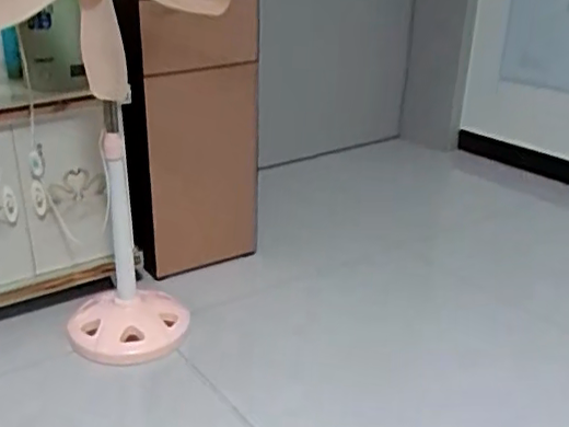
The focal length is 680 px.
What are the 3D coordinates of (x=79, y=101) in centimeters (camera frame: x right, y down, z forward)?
(-42.6, -23.2, 137.9)

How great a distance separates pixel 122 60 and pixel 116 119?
0.212 m

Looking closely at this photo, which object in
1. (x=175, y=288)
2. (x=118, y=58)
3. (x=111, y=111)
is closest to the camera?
(x=118, y=58)

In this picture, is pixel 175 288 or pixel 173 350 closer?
pixel 173 350

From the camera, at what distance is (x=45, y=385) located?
1416 mm

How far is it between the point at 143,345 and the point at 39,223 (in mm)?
357

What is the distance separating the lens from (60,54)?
1.354 meters

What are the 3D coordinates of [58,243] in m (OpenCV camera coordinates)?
(-0.517, 0.068, 1.499)

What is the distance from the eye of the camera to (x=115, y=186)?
1449mm

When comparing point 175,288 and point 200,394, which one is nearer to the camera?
point 200,394

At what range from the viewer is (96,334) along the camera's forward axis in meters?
1.417

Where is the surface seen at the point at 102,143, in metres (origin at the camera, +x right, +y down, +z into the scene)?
(-0.369, -0.140, 1.345)

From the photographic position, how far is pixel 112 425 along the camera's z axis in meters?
1.389

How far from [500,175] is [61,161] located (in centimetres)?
158.6

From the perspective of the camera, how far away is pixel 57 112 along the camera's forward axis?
142.9 cm

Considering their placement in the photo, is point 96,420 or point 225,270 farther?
point 225,270

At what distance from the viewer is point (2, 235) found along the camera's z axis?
1.380 m

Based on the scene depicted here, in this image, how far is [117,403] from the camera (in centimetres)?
139.8

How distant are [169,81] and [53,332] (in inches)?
32.42

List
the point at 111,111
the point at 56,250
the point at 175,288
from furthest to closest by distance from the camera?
1. the point at 175,288
2. the point at 56,250
3. the point at 111,111

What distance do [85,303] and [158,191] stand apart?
97.1 cm

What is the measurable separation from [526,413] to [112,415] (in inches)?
43.95

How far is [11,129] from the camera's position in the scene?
4.462ft
